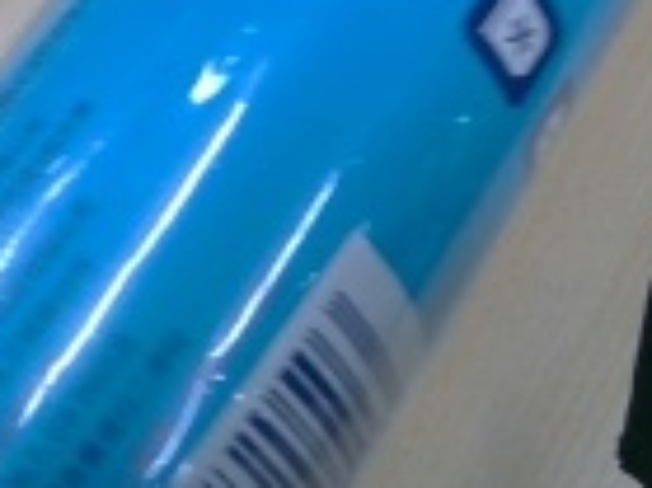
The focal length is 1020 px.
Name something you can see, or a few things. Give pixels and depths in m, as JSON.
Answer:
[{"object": "tube", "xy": [171, 208], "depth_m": 0.088}]

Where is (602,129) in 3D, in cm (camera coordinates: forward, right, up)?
(17.2, 4.1, 1.8)

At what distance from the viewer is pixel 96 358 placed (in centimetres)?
8.4

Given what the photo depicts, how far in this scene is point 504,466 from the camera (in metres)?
0.15

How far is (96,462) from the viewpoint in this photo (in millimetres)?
83

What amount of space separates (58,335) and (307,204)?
2.5cm

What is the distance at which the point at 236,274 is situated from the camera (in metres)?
0.09

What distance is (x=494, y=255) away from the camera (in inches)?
6.37

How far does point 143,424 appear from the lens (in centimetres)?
8.5

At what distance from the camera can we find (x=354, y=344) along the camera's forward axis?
0.314 ft

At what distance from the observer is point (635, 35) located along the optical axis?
7.01 inches

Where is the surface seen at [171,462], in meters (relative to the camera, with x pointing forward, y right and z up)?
(0.086, -0.013, -0.018)
